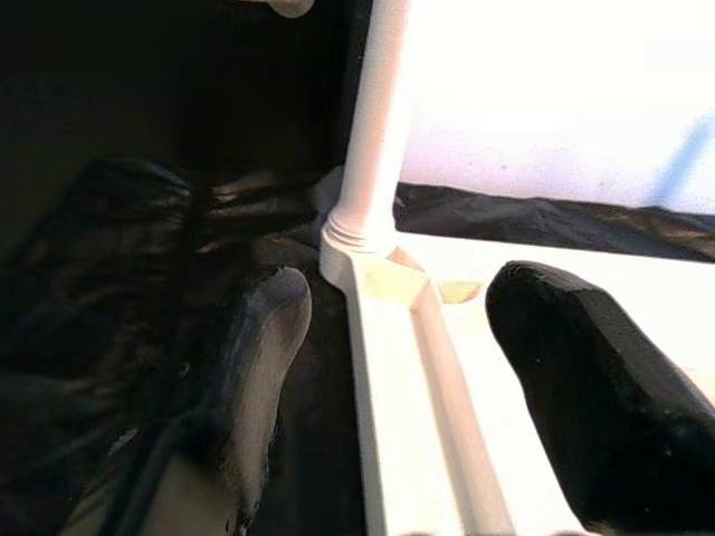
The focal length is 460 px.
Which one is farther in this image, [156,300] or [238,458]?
[156,300]

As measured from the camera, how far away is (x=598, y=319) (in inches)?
2.71

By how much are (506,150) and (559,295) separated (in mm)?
445

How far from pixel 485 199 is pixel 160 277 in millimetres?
347

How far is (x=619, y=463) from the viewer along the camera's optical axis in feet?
0.198

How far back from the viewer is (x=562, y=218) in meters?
0.501

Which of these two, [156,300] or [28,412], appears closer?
[28,412]

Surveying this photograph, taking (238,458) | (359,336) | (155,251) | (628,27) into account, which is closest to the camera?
(238,458)

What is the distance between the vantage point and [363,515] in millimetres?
193

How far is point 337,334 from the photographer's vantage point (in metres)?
0.284

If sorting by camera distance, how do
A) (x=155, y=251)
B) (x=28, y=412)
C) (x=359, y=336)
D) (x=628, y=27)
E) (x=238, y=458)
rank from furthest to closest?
(x=628, y=27)
(x=155, y=251)
(x=359, y=336)
(x=28, y=412)
(x=238, y=458)

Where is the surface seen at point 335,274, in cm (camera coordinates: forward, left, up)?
(31.0, 1.8, -0.3)

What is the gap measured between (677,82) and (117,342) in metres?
0.559

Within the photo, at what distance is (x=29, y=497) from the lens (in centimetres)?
17.4

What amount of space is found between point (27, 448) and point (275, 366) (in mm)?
178

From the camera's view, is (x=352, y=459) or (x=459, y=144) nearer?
(x=352, y=459)

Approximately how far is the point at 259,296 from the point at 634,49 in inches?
20.25

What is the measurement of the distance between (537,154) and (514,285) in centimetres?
44.7

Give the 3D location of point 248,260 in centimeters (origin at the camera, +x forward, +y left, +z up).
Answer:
(32.9, 8.2, 0.6)

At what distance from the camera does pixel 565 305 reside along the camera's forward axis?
0.241 ft

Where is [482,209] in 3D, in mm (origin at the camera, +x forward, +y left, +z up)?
(497, -131, 66)

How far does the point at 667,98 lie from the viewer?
0.472 m

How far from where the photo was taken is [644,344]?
0.065 metres
